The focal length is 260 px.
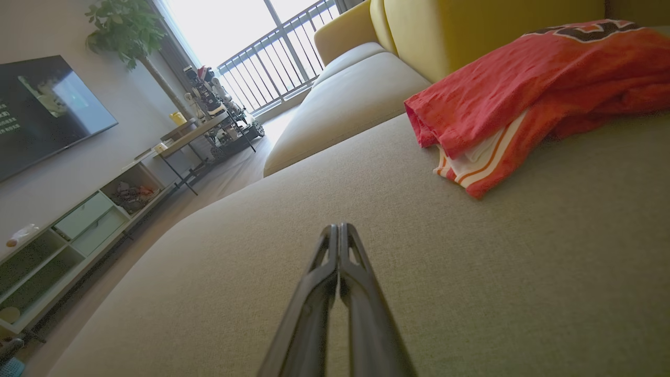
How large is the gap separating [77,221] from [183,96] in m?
2.328

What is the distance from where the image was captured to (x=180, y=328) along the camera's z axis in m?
0.295

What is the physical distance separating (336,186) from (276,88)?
164.66 inches

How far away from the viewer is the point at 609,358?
0.128m

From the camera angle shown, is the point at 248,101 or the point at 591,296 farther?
the point at 248,101

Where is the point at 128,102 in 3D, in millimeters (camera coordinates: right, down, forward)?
(-2317, -1204, 2819)

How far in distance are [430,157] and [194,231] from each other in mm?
444

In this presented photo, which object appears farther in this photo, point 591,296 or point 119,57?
point 119,57

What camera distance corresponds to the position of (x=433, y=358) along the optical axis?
16.6cm

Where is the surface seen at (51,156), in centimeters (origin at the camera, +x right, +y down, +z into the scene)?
(-234.5, -43.7, 202.4)

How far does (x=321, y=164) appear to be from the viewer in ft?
1.448

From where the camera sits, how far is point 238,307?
0.272 metres

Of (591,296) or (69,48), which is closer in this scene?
(591,296)

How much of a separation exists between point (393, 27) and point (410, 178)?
4.132 feet

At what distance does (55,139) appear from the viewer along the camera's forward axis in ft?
6.728

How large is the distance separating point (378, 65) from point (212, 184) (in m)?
1.939

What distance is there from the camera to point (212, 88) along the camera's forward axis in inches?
112.74

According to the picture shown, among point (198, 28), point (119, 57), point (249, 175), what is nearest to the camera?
point (249, 175)

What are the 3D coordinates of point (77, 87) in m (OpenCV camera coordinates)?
(-2.446, -1.165, 2.331)

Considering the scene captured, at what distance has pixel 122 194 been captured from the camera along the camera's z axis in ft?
7.555

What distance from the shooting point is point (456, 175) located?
24.4 centimetres

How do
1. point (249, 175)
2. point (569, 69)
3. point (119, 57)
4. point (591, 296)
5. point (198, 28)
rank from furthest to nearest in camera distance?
point (198, 28), point (119, 57), point (249, 175), point (569, 69), point (591, 296)

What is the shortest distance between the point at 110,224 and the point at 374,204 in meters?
2.491
